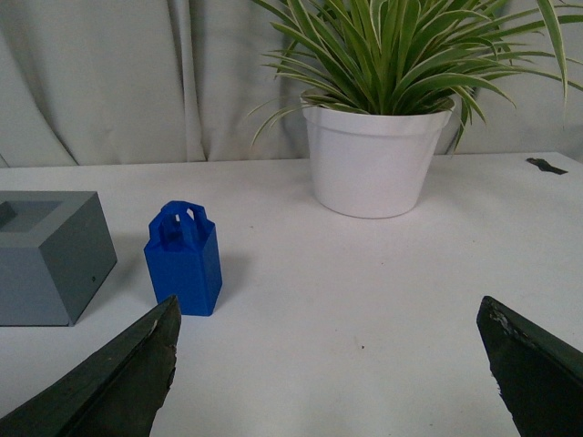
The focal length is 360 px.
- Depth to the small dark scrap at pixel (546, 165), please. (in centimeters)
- I'd say 62.6 centimeters.
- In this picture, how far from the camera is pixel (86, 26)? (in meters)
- Approximately 0.475 meters.
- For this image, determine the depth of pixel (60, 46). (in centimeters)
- Estimated at 48.6 centimeters.
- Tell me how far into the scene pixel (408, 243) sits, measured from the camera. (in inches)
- Estimated at 16.2 inches.
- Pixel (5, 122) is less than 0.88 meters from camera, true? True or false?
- true
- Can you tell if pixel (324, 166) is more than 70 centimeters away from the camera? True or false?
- false
